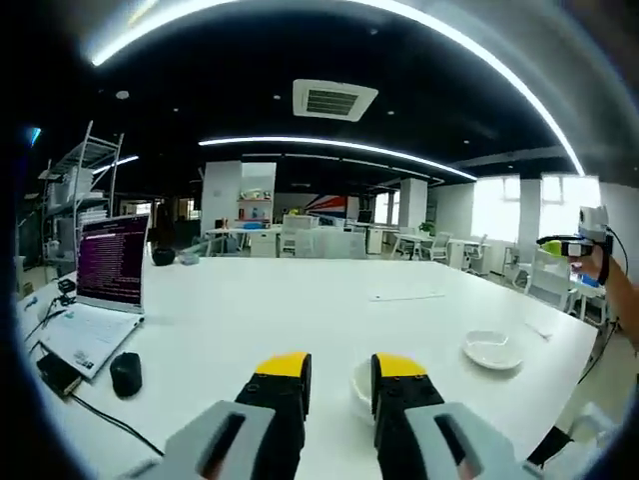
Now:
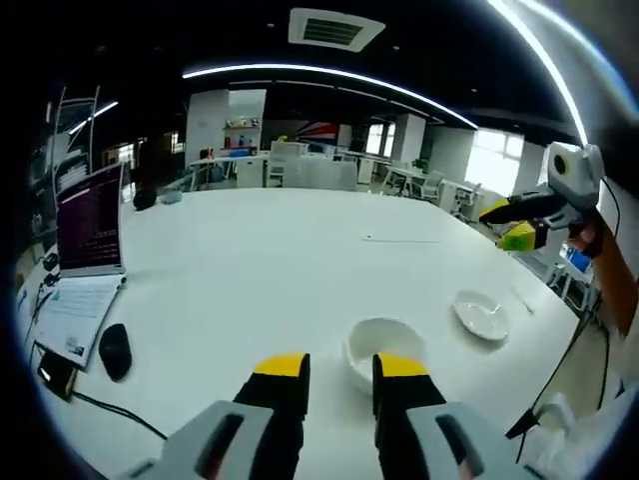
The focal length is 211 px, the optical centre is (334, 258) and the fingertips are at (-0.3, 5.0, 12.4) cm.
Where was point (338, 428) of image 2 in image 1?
[342, 456]
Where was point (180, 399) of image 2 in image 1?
[182, 420]
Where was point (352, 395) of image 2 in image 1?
[356, 425]
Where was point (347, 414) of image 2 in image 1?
[351, 443]
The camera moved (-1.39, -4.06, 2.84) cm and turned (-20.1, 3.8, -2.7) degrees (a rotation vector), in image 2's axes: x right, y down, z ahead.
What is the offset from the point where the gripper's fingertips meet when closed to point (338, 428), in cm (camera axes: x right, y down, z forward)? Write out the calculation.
Same point in image 1: (342, 456)
Lens distortion: too large to triangulate
Estimated depth ~ 18.1 cm
Right of the camera ~ 0.5 cm
Down from the camera ~ 19.1 cm
Offset = (right, down, depth) - fingertips = (0.5, 19.1, 18.1) - (-0.3, 5.0, 12.4) = (0.8, 14.1, 5.7) cm
Would closing now pinch that exact spot? no
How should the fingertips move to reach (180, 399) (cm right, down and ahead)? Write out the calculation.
Same point in image 1: (182, 420)
Lens distortion: too large to triangulate
Estimated depth ~ 16.1 cm
Right of the camera ~ -18.9 cm
Down from the camera ~ 17.2 cm
Offset = (right, down, depth) - fingertips = (-18.9, 17.2, 16.1) - (-0.3, 5.0, 12.4) = (-18.6, 12.2, 3.7) cm
Would closing now pinch that exact spot? no
